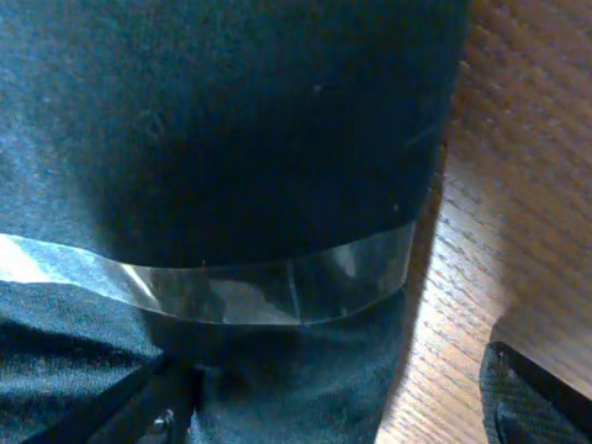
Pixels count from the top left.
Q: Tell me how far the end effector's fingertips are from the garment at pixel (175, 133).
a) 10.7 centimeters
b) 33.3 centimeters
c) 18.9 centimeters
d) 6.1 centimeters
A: d) 6.1 centimeters
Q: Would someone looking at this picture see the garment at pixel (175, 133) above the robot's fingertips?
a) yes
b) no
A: a) yes
